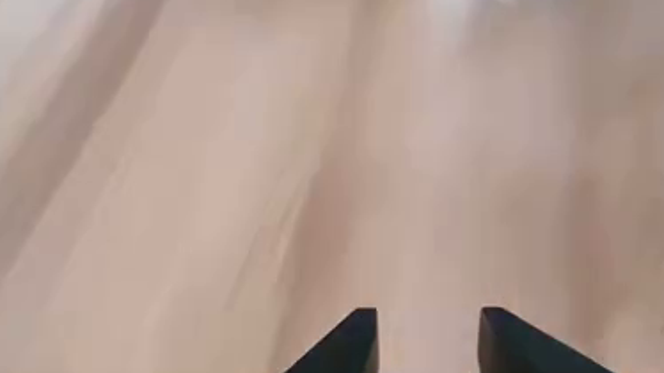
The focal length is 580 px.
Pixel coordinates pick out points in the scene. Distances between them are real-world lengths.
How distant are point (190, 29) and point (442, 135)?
6.16 inches

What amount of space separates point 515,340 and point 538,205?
21.3cm

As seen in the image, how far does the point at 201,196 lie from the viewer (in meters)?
0.271

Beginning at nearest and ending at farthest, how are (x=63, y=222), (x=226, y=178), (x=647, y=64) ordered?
(x=63, y=222) → (x=226, y=178) → (x=647, y=64)

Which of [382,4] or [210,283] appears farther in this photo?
[382,4]

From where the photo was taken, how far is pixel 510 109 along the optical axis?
325 millimetres

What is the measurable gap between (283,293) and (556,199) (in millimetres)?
148

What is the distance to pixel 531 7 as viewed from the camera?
15.26 inches

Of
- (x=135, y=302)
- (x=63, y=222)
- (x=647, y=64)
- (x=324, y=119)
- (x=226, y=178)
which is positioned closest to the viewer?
(x=135, y=302)

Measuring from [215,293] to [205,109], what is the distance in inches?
4.22

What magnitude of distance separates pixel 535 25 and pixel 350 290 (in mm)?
235

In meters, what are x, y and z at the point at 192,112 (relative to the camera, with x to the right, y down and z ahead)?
(-0.070, -0.037, 0.303)

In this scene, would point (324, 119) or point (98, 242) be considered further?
point (324, 119)

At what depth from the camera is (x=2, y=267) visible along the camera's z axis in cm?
24.2

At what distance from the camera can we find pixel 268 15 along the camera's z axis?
358 mm

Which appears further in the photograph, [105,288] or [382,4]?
[382,4]

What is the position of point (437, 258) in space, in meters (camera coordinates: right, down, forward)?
(0.049, 0.033, 0.260)

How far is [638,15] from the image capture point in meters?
0.395

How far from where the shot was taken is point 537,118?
1.059 feet

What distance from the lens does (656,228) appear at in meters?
0.280

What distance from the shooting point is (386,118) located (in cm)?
31.2

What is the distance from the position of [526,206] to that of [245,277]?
0.141 metres

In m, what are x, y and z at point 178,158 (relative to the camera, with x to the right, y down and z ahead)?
(-0.073, -0.013, 0.284)
